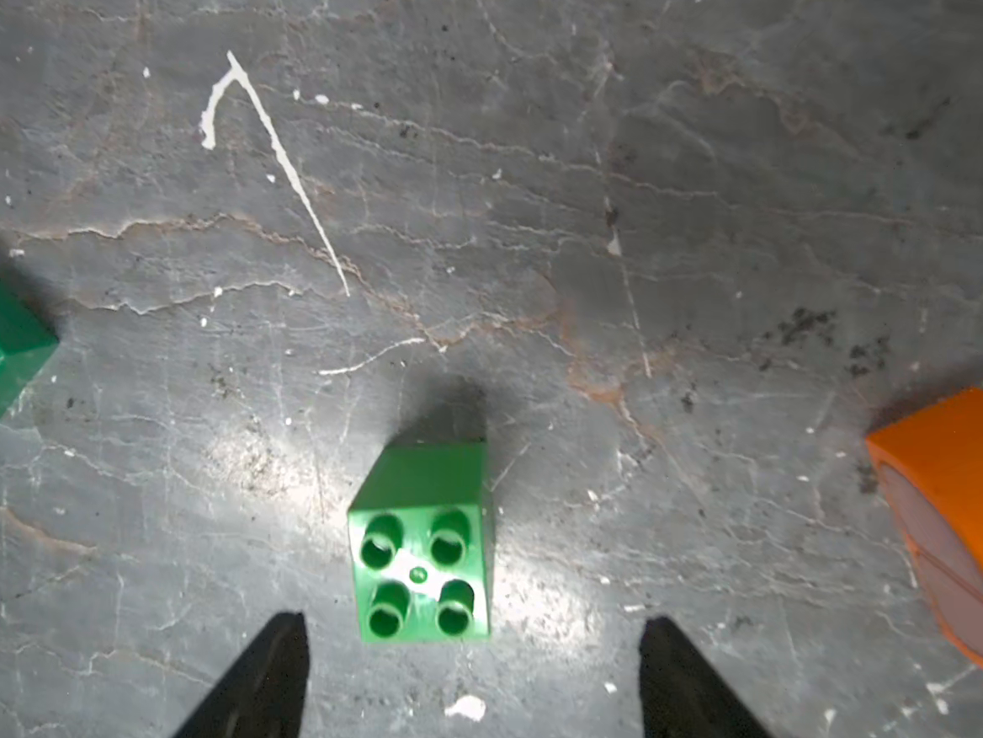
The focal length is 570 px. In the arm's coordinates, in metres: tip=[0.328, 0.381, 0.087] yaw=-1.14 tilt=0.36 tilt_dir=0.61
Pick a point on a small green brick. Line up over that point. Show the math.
Small green brick: at (419, 544)
Where the gripper would land: (494, 533)
Offset right in the picture ≈ -0.018 m
Offset up in the picture ≈ -0.003 m
Picture right, in the arm's axes = (cos(yaw), sin(yaw)) = (cos(-1.14), sin(-1.14)) = (0.418, -0.909)
Picture up, in the arm's axes = (-sin(yaw), cos(yaw)) = (0.909, 0.418)
Move = offset right · picture right + offset up · picture up = -0.018 · (0.418, -0.909) + (-0.003) · (0.909, 0.418) = (-0.010, 0.015) m
New position = tip + move = (0.328, 0.381) + (-0.010, 0.015) = (0.318, 0.396) m
Length of the move = √((-0.010)² + 0.015²) = 0.018 m
Already lined up (within 0.02 m)? 0.018 < 0.02, so yes
